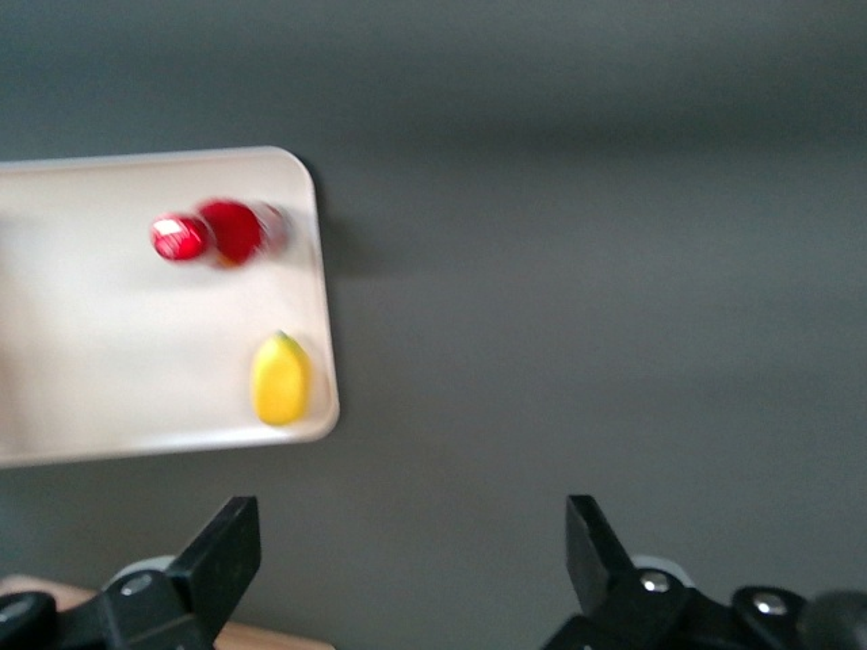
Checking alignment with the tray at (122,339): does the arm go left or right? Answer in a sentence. Compared with the jaws, the tray at (122,339) is off to the left.
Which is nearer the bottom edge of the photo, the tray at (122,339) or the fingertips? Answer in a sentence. The fingertips are nearer the bottom of the photo than the tray at (122,339).
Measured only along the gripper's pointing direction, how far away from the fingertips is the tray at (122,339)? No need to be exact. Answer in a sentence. Counting only the direction the gripper points, the tray at (122,339) is ahead of the jaw tips by 32 centimeters.
